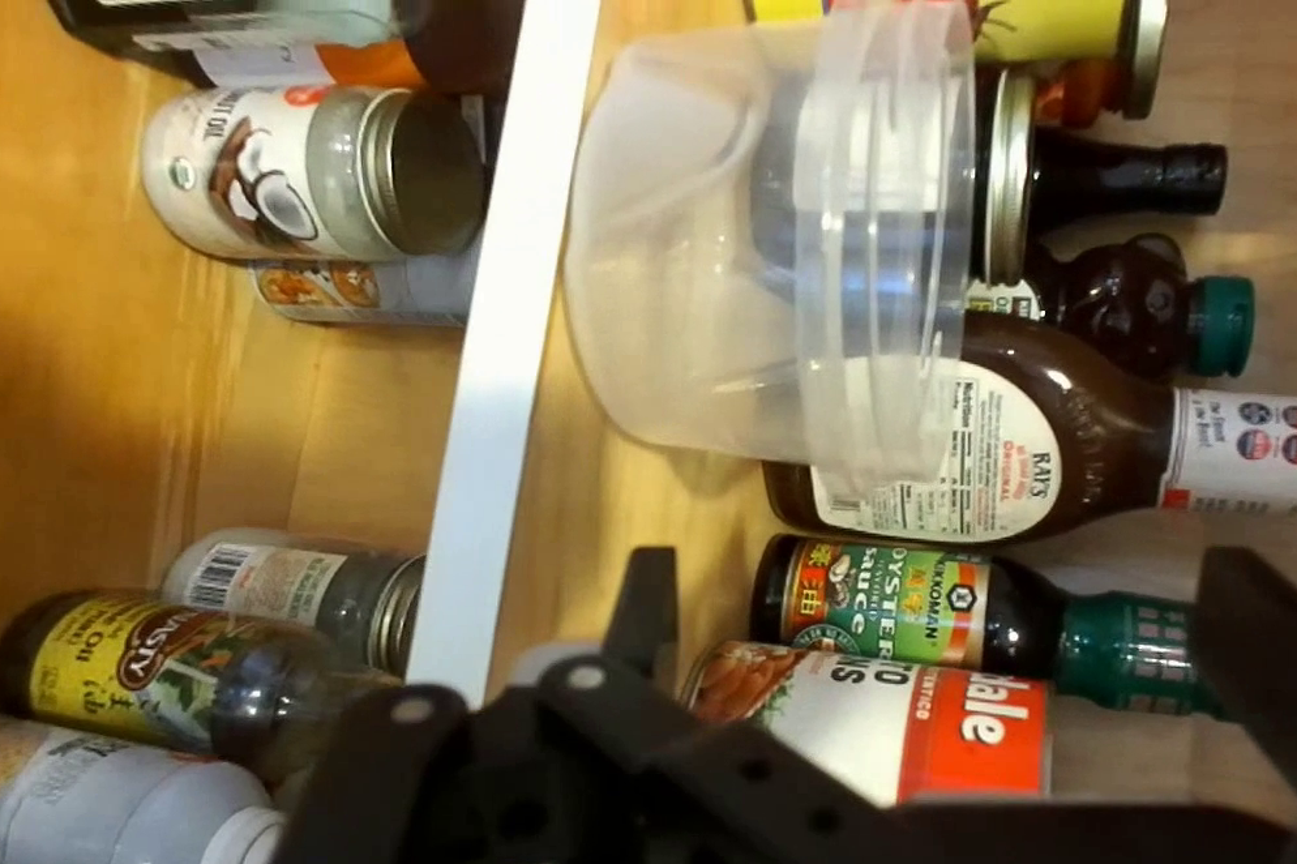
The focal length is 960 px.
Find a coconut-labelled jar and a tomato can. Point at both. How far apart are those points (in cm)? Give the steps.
Coconut-labelled jar: at (324, 171), depth ~ 39.9 cm
Tomato can: at (921, 732), depth ~ 28.4 cm
Difference in the image plane ~ 30.6 cm
Depth difference = 39.9 - 28.4 = 11.5 cm
Distance = sqrt(difference in the image plane**2 + depth difference**2) = sqrt(30.6**2 + 11.5**2) = 32.7 cm
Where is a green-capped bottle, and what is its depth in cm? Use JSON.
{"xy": [893, 602], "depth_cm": 35.1}
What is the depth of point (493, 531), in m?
0.19
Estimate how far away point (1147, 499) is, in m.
0.33
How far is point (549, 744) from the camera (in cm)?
11.1
